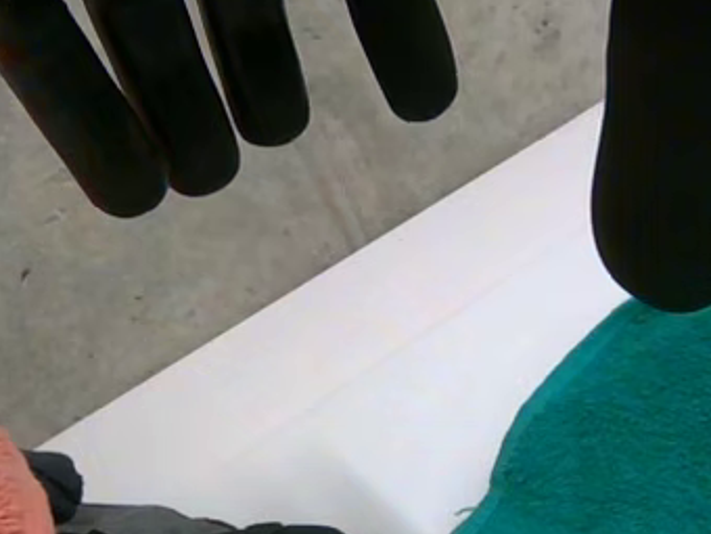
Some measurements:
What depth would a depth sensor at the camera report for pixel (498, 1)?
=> 617 mm
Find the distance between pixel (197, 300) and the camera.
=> 550 mm
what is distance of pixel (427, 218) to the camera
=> 590 mm
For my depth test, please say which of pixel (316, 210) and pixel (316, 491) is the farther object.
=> pixel (316, 210)
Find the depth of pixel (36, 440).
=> 518 mm
